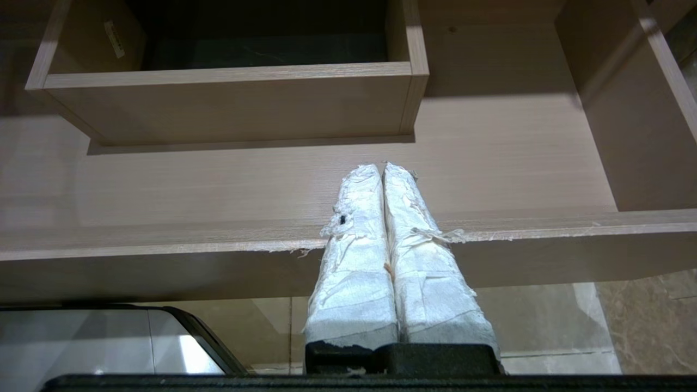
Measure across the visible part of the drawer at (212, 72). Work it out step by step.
Actual size ≈ 42.0 cm
Opposite edges: (32, 72), (427, 72)
Size in pixels = 427 - 32 = 395 px
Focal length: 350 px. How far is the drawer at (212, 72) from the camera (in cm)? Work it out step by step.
Depth = focal length · actual size / size in pixels = 350 · 42.0 / 395 = 37.2 cm
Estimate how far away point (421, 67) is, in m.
0.364
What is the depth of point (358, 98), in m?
0.400
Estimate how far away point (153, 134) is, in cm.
44.9
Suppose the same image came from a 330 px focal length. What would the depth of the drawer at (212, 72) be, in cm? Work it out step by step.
Depth = focal length · actual size / size in pixels = 330 · 42.0 / 395 = 35.1 cm
